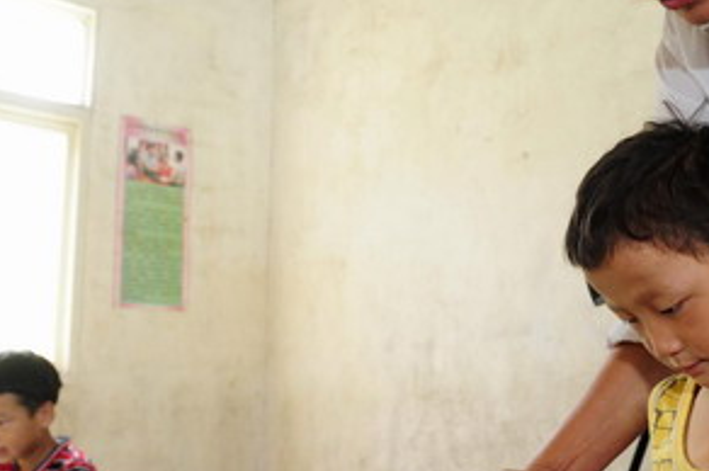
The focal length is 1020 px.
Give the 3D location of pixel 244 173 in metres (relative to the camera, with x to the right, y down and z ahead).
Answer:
(-0.58, -0.33, 5.60)

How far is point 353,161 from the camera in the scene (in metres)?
5.10

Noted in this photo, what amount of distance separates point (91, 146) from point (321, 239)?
1184mm

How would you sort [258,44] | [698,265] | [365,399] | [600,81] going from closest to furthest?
[698,265] < [600,81] < [365,399] < [258,44]

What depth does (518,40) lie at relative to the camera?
167 inches

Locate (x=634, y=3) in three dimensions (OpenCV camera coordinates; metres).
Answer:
(1.05, -0.87, 3.72)

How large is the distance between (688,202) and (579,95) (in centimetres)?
291

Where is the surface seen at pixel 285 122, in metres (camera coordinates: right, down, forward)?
(-0.36, -0.61, 5.62)

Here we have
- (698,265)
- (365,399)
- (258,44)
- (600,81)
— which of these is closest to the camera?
(698,265)

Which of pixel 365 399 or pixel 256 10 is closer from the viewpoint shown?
pixel 365 399

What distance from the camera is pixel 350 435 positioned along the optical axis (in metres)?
4.88

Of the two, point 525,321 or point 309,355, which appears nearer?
point 525,321

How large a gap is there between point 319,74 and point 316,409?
172 cm

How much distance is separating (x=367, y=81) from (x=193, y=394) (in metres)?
1.79

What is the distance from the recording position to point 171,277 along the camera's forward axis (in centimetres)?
527

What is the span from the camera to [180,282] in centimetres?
530

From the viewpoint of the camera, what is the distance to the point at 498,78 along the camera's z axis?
4.31m

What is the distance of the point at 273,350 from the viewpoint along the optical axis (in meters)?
5.52

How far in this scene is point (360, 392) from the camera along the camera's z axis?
486cm

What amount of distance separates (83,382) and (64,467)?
75.4 inches

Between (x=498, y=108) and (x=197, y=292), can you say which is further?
(x=197, y=292)

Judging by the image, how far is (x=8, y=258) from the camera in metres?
4.92

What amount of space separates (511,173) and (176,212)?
75.7 inches
